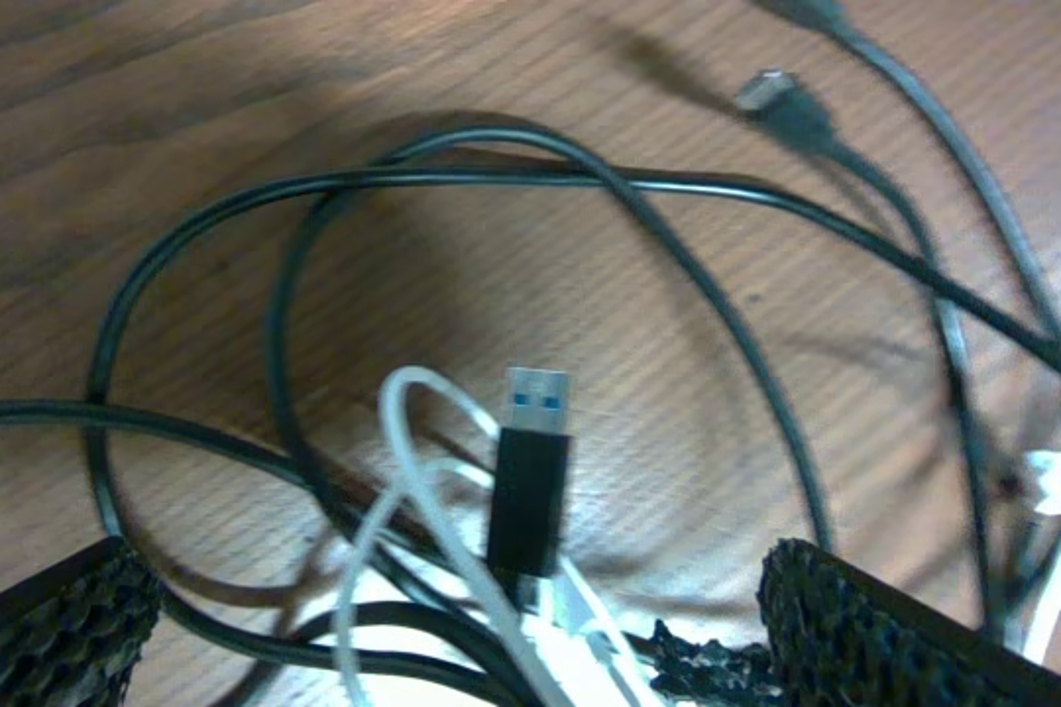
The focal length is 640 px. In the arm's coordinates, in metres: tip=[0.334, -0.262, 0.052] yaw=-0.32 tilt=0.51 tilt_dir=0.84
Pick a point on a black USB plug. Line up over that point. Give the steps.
Black USB plug: at (529, 480)
Where the gripper would land: (406, 504)
Error right in the picture ≈ 0.020 m
Error up in the picture ≈ 0.010 m
Picture right, in the arm's axes = (cos(yaw), sin(yaw)) = (cos(-0.32), sin(-0.32)) = (0.949, -0.315)
Picture up, in the arm's axes = (-sin(yaw), cos(yaw)) = (0.315, 0.949)
Move = error right × picture right + error up × picture up = 0.020 × (0.949, -0.315) + 0.010 × (0.315, 0.949) = (0.022, 0.003) m
Goal = tip + move = (0.334, -0.262) + (0.022, 0.003) = (0.356, -0.259) m
Distance to move = √(0.022² + 0.003²) = 0.022 m
Lined up before moving (within 0.02 m)? 0.022 ≥ 0.02, so no
